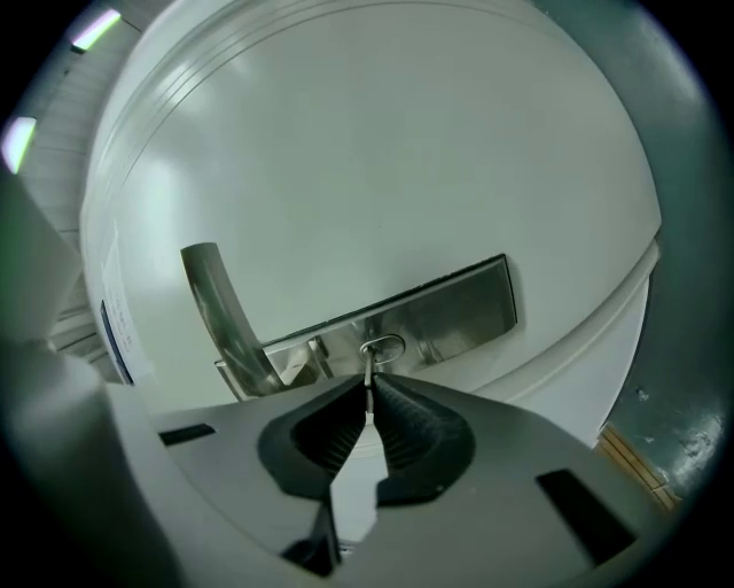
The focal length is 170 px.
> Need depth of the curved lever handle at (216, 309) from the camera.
About 8.9cm.
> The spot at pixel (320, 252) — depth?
About 14.1cm.
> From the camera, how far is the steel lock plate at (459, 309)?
About 14.1cm.
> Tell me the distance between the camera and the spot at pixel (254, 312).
About 15.3cm.
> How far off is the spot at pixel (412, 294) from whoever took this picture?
About 14.3cm.
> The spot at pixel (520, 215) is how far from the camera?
About 12.7cm.
